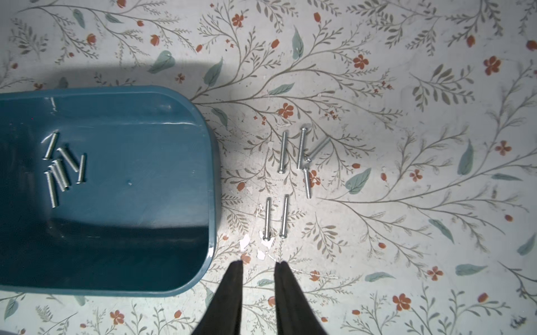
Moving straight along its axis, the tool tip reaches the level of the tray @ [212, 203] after 61 millimetres.
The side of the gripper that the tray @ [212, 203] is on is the left.
